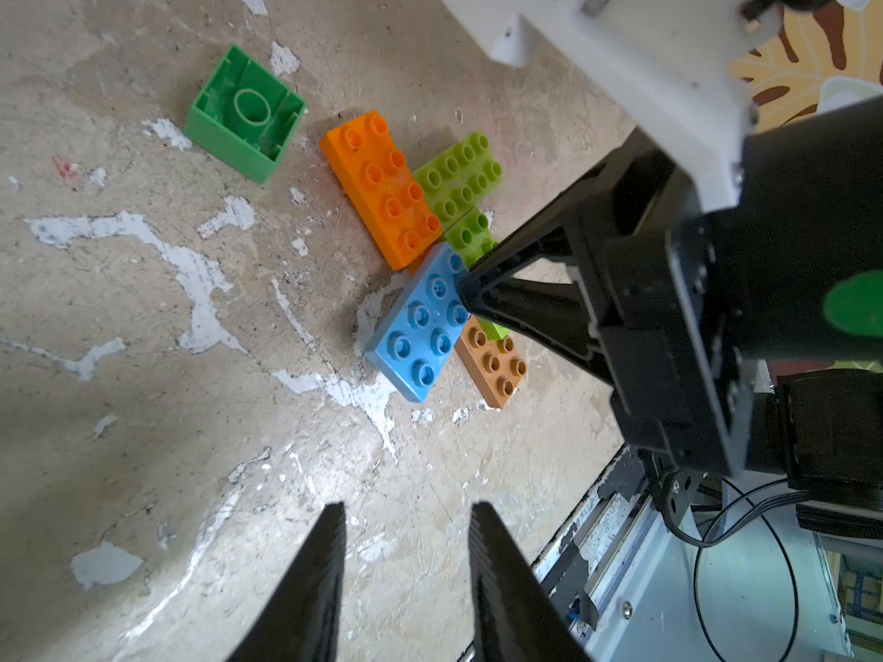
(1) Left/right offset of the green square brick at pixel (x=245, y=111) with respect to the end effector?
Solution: It comes to 6.3 cm to the left.
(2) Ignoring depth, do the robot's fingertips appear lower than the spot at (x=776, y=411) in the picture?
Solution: Yes.
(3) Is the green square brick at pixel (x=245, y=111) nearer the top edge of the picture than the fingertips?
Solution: Yes.
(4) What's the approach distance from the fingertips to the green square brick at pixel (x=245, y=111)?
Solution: Around 10.4 cm to go.
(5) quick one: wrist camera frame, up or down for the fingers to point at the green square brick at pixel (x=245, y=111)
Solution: I'd say up.
